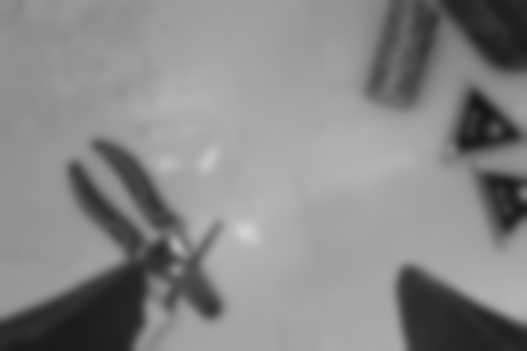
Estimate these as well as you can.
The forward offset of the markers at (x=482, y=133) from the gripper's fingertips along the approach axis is 192 mm.
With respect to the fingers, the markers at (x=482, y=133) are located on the right.
